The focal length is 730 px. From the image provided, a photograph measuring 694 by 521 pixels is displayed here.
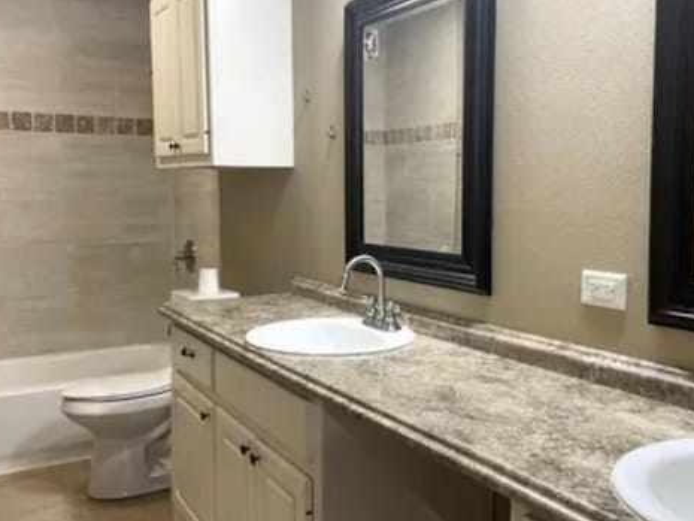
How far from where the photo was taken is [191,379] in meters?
2.36

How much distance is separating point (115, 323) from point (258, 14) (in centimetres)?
217

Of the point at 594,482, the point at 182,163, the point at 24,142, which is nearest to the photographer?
the point at 594,482

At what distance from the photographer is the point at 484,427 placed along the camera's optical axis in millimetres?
1251

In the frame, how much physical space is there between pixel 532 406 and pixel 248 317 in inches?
45.9

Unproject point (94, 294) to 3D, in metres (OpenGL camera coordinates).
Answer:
(-1.40, -0.19, -4.10)

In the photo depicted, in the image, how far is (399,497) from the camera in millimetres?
1687

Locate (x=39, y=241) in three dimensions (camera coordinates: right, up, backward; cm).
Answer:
(-163, 10, -393)

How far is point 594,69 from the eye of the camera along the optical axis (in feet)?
5.13

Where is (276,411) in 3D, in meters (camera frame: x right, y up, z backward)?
(-0.17, -0.36, -1.76)

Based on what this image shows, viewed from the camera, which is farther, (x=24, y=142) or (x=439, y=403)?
(x=24, y=142)

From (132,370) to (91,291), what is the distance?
1.61 feet

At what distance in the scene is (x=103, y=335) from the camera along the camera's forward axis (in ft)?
13.6

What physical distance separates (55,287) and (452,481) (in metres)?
2.90

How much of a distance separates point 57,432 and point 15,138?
60.1 inches

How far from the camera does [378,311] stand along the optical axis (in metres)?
2.11

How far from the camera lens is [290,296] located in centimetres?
280

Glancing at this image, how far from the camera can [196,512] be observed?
2.39 meters

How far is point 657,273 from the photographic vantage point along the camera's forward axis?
1.44 metres

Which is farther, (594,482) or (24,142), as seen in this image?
(24,142)

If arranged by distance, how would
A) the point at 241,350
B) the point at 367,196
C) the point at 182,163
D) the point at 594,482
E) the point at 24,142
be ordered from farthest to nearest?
1. the point at 24,142
2. the point at 182,163
3. the point at 367,196
4. the point at 241,350
5. the point at 594,482

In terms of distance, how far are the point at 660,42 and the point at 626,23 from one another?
106 millimetres

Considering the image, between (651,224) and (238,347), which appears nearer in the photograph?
(651,224)
